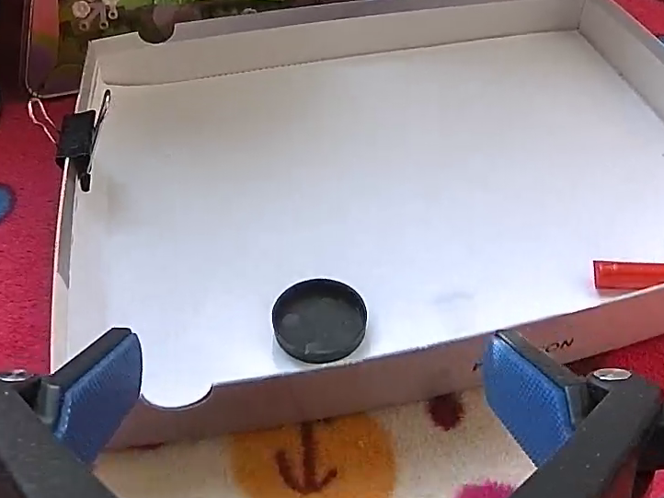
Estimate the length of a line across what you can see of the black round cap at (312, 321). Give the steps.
True span: about 3.4 cm
Edges: (271, 321), (367, 321)
Span in the image = 367 - 271 = 96 px
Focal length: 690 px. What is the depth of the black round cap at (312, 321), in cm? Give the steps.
Distance from the camera = focal length * true span / span in the image = 690 * 3.4 / 96 = 24.4 cm
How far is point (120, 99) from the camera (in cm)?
35.8
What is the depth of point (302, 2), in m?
0.378
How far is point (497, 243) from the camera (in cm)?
27.5
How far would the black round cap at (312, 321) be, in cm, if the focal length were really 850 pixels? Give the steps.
Distance from the camera = focal length * true span / span in the image = 850 * 3.4 / 96 = 30.1 cm
